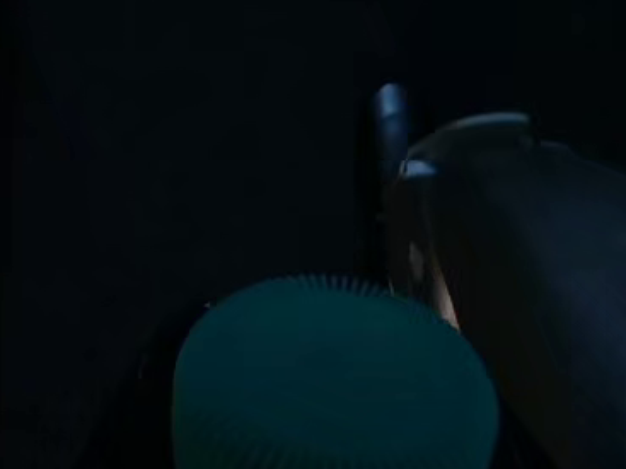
Guess how far the surface at (280, 174) is from the lens.
1. 620 mm
2. 1282 mm
Answer: 1
From the camera's point of view, is the surface at (224, 9) or the ribbed green cap at pixel (331, 430) farther away?
1. the ribbed green cap at pixel (331, 430)
2. the surface at (224, 9)
Answer: 2
How far is the surface at (273, 110) from where the picture was taken?
1. 610 mm
2. 1293 mm
3. 5814 mm
4. 2742 mm
Answer: 1
ok so the surface at (301, 362) and the surface at (132, 237), which one is further away from the camera in this shot
1. the surface at (132, 237)
2. the surface at (301, 362)
Answer: 1
